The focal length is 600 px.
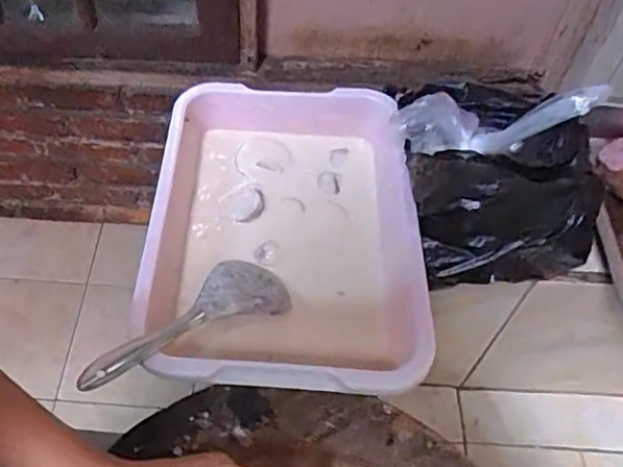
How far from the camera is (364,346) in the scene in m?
0.529

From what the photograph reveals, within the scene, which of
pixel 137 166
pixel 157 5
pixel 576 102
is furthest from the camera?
pixel 137 166

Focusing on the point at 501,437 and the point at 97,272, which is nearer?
the point at 501,437

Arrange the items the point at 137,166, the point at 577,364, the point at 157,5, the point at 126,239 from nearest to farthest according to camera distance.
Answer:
the point at 577,364 < the point at 157,5 < the point at 137,166 < the point at 126,239

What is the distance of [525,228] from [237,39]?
77.6 cm

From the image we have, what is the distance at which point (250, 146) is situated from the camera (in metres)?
0.651

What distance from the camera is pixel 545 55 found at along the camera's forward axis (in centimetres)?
122.2

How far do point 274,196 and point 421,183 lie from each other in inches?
5.99

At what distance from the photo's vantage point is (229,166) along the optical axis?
0.636 meters

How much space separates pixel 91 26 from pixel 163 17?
0.478 ft

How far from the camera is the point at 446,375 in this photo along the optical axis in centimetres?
79.4

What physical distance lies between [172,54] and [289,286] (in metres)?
0.764

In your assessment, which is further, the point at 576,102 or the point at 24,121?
the point at 24,121

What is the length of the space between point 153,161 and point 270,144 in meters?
0.725

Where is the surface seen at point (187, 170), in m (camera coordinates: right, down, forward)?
(-0.128, -0.065, 0.604)

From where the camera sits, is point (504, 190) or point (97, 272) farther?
point (97, 272)

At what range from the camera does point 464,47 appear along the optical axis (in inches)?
48.92

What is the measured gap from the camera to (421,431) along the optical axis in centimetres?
45.5

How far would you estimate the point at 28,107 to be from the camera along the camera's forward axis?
117.9cm

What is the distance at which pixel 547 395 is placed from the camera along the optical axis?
2.751 feet

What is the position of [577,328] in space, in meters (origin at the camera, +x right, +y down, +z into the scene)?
(0.283, 0.102, 0.692)

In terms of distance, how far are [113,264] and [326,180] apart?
95.1 centimetres

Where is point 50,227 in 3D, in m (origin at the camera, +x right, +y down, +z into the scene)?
(-0.657, -0.014, 1.451)
